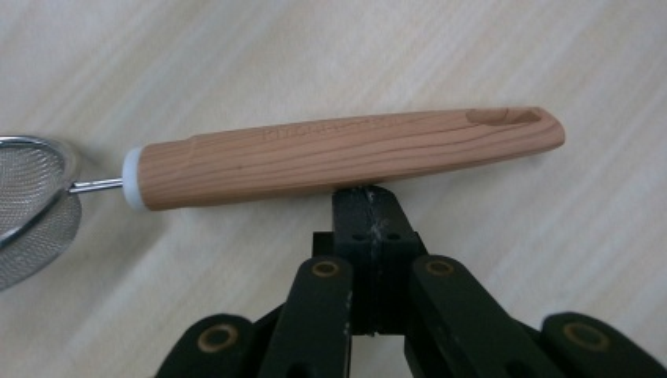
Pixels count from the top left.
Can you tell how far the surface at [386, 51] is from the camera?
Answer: 11.6 cm
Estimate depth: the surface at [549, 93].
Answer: 11.6 cm
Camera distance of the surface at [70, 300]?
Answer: 11.7 cm
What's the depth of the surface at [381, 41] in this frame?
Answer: 11.6 cm
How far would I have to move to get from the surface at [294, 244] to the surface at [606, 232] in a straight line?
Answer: 10.5 cm
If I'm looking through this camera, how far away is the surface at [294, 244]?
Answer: 10.8 cm
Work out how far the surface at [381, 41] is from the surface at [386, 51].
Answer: 0.4 cm
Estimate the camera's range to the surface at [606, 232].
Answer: 11.5 cm
